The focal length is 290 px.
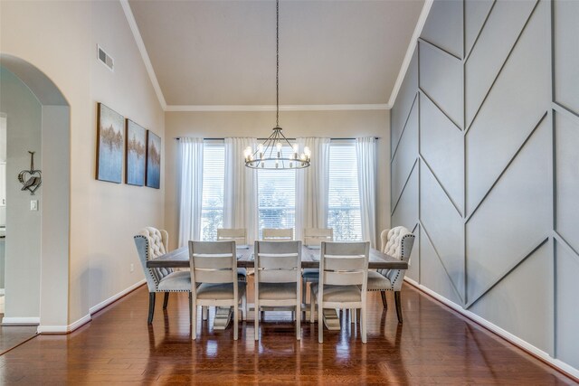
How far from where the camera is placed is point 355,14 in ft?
14.1

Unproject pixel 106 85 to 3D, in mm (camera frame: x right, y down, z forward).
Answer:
(-2308, -1357, 3711)

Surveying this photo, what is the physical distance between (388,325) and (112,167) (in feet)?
12.5

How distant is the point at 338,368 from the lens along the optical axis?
229 cm

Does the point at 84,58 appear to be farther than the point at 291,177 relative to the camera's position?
No

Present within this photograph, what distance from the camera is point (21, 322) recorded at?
314 centimetres

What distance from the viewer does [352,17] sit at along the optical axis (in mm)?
4332

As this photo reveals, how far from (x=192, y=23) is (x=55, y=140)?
264 centimetres

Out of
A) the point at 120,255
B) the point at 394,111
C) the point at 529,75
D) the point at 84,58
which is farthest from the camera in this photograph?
the point at 394,111

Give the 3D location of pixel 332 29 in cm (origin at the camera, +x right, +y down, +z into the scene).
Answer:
(65, -249, 448)

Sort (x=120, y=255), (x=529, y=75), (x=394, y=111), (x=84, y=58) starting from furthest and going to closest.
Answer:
(x=394, y=111), (x=120, y=255), (x=84, y=58), (x=529, y=75)

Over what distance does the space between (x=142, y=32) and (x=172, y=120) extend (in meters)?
1.65

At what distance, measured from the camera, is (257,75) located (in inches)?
204

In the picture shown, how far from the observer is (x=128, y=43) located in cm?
428

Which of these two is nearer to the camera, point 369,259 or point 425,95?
point 369,259

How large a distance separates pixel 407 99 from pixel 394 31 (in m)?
1.09

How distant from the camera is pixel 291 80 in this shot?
527 centimetres

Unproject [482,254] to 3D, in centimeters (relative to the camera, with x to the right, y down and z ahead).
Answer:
(203, 65, 309)

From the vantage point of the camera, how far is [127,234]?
426 cm

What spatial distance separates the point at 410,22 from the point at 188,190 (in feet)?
15.3

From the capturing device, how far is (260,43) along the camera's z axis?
15.4 ft

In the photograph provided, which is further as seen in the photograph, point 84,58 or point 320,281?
point 84,58

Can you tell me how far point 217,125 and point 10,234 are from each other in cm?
353
